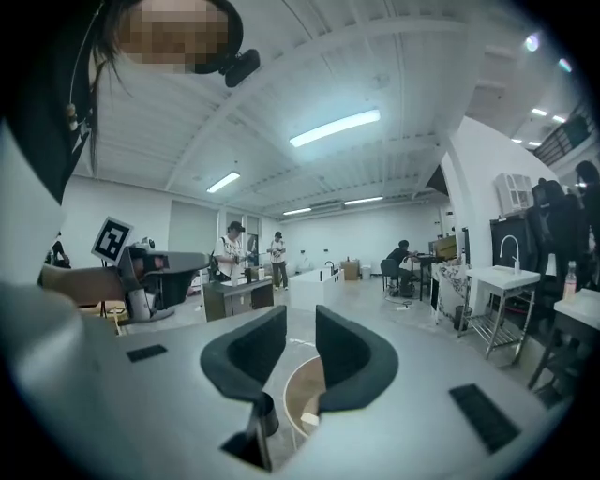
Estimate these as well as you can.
Say the depth of the point at (262,193). Report lengths in cm.
384 centimeters
How far from the camera would you say the point at (189,197) is (cm)?
318 centimeters
Compare the depth of the point at (169,210) and the point at (362,217). Which is farther?
the point at (362,217)
closest to cam between the point at (245,172) and the point at (221,230)?
the point at (245,172)
Distance of the point at (193,136) from the lens (cm)?
150 centimeters
Checking: how far is the point at (193,136) from the point at (362,217) (cm)?
498 centimeters
